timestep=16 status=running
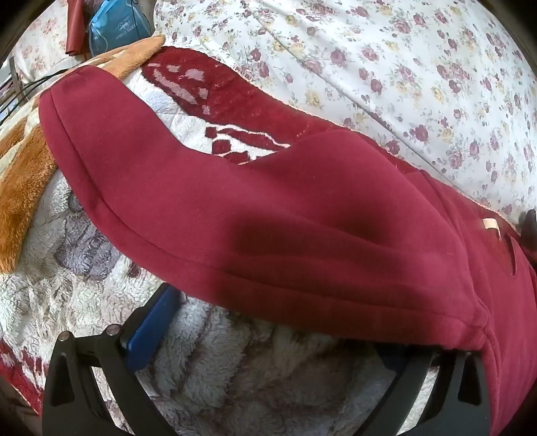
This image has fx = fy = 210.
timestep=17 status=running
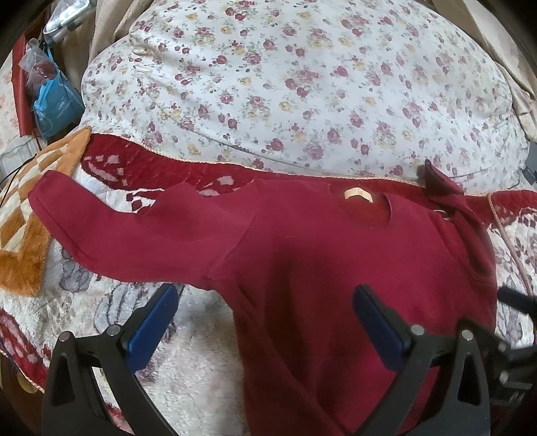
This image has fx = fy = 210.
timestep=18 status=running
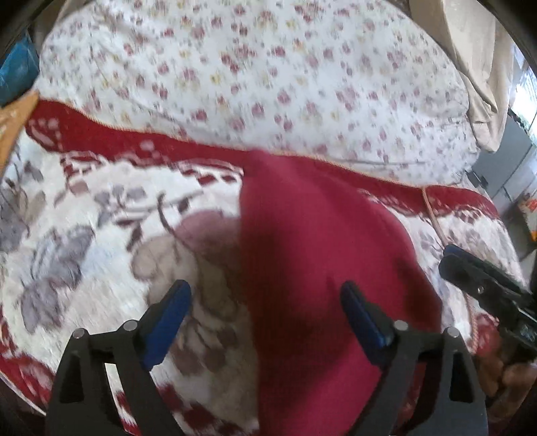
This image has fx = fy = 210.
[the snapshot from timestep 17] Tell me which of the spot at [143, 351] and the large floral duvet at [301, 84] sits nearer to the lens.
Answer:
spot at [143, 351]
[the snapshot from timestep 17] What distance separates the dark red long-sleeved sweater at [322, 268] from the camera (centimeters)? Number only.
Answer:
19.6
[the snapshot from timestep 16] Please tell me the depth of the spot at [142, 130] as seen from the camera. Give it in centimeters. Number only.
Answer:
15.1
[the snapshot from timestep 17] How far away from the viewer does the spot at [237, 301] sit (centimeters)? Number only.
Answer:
14.7
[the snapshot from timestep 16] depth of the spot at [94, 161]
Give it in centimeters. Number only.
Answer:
11.5
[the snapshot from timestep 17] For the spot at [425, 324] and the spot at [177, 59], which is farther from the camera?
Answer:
spot at [177, 59]
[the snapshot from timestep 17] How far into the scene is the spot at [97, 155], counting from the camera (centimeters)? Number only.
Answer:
29.1
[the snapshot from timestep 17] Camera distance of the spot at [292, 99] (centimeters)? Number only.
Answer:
34.1
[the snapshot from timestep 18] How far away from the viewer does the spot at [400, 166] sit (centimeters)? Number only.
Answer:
45.1
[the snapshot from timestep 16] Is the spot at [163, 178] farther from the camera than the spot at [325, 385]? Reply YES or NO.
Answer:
YES
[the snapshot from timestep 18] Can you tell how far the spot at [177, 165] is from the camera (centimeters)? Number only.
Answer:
28.7
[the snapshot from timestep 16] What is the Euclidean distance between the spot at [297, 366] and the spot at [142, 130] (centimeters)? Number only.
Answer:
21.0
